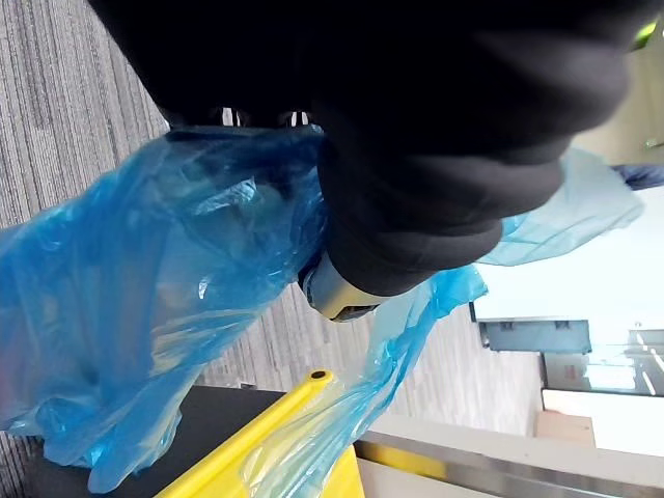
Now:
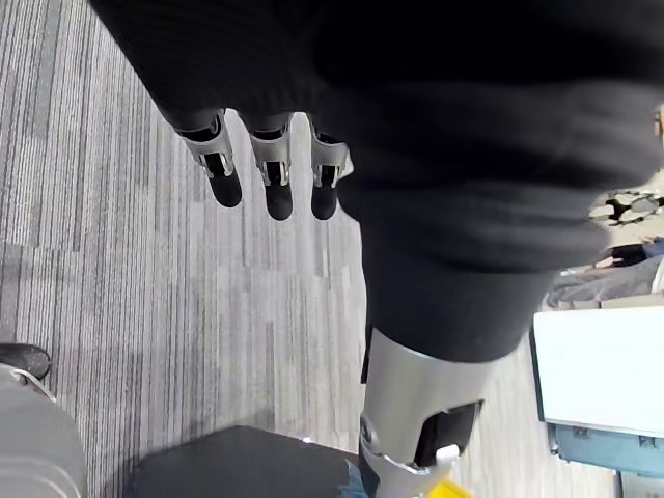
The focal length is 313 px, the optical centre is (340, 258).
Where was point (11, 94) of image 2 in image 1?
out of view
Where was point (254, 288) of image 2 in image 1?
hidden
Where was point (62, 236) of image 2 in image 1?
out of view
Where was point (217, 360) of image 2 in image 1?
hidden
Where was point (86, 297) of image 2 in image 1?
out of view
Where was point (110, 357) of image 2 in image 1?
out of view
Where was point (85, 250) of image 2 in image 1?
out of view
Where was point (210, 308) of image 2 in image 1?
hidden
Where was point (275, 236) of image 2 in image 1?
hidden
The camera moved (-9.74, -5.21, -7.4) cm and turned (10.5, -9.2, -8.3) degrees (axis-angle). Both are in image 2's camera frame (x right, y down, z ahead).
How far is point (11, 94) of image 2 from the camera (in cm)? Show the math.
In image 1: out of view, so can't triangulate
Depth by eye ≈ 47.3 cm
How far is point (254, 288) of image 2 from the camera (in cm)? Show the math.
In image 1: hidden, so can't triangulate
Depth by eye ≈ 72.1 cm
